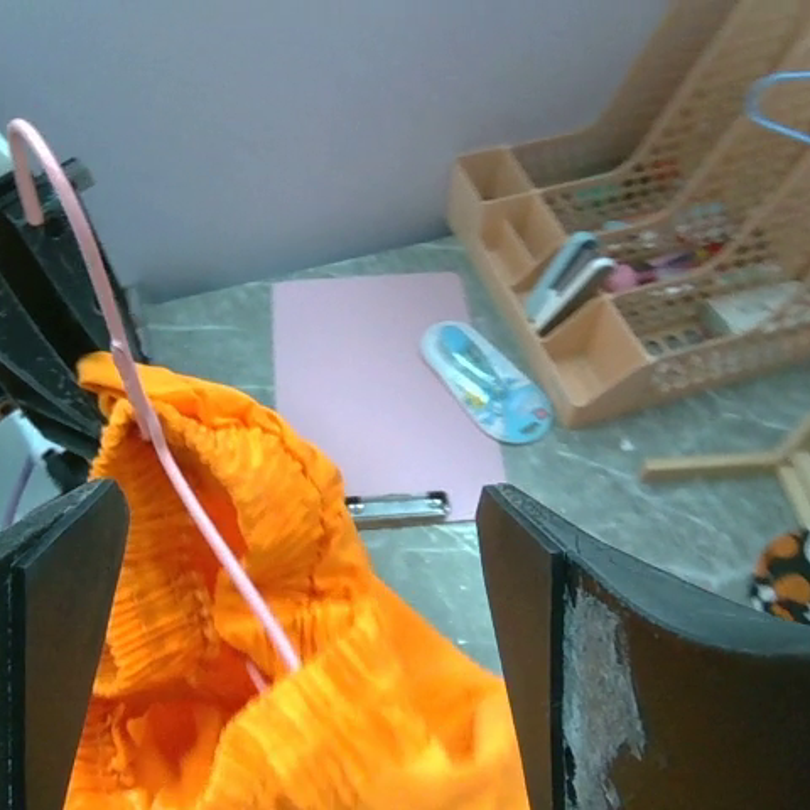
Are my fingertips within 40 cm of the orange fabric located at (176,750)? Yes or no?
Yes.
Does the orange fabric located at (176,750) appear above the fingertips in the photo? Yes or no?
No.
